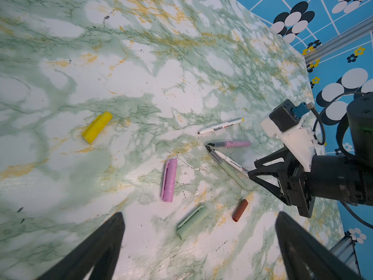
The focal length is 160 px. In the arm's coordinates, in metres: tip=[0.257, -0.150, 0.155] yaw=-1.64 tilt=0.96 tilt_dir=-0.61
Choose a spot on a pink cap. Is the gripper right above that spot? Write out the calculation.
Pink cap: at (169, 180)
Spot straight below the gripper: (133, 202)
Offset right in the image ≈ 0.043 m
Offset up in the image ≈ 0.026 m
Image right, in the arm's axes = (cos(yaw), sin(yaw)) = (cos(-1.64), sin(-1.64)) = (-0.069, -0.998)
Image up, in the arm's axes = (-sin(yaw), cos(yaw)) = (0.998, -0.069)
Move = offset right · image right + offset up · image up = 0.043 · (-0.069, -0.998) + 0.026 · (0.998, -0.069) = (0.023, -0.045) m
New position = tip + move = (0.257, -0.150) + (0.023, -0.045) = (0.280, -0.195) m
Length of the move = √(0.023² + (-0.045)²) = 0.051 m
Lined up (within 0.02 m)? 0.051 ≥ 0.02, so no
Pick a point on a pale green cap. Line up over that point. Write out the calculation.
Pale green cap: at (192, 221)
Spot straight below the gripper: (133, 202)
Offset right in the image ≈ 0.085 m
Offset up in the image ≈ -0.028 m
Image right, in the arm's axes = (cos(yaw), sin(yaw)) = (cos(-1.64), sin(-1.64)) = (-0.069, -0.998)
Image up, in the arm's axes = (-sin(yaw), cos(yaw)) = (0.998, -0.069)
Move = offset right · image right + offset up · image up = 0.085 · (-0.069, -0.998) + (-0.028) · (0.998, -0.069) = (-0.034, -0.083) m
New position = tip + move = (0.257, -0.150) + (-0.034, -0.083) = (0.223, -0.233) m
Length of the move = √((-0.034)² + (-0.083)²) = 0.090 m
Lined up before moving (within 0.02 m)? 0.090 ≥ 0.02, so no
